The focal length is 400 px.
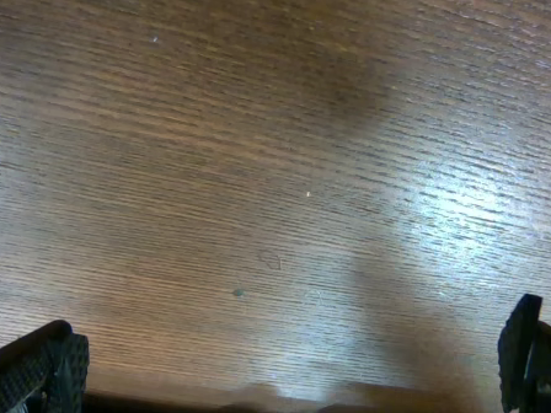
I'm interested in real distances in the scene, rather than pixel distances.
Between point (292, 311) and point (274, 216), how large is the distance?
48 millimetres

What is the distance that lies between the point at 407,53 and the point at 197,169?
76 mm

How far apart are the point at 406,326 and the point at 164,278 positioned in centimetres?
10.6

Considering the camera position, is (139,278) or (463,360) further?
(463,360)

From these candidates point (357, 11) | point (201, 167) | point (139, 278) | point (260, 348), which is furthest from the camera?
point (260, 348)

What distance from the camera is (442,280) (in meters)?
0.16

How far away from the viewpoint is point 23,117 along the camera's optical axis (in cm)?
12.6

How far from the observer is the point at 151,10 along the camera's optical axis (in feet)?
0.36

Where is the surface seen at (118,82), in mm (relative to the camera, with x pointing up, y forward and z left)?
(38, 121, 48)

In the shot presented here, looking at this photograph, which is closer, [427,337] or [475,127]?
[475,127]

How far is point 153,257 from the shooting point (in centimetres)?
15.5

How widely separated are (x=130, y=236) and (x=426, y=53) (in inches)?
4.69

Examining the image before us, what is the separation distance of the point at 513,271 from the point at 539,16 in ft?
0.31

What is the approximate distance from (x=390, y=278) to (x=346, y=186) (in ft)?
0.15

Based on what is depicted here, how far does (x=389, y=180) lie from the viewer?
14.0 cm

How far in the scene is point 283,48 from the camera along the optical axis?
11.7 centimetres

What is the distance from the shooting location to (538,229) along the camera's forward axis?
151mm

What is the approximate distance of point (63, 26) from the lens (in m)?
0.11

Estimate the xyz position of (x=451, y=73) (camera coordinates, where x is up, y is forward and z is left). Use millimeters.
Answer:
(41, 121, -54)

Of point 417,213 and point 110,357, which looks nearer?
point 417,213

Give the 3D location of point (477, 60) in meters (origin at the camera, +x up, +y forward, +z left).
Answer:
(0.044, 0.120, -0.061)

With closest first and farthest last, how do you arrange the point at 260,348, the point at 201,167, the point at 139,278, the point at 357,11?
1. the point at 357,11
2. the point at 201,167
3. the point at 139,278
4. the point at 260,348

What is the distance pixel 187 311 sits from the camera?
17.0 cm
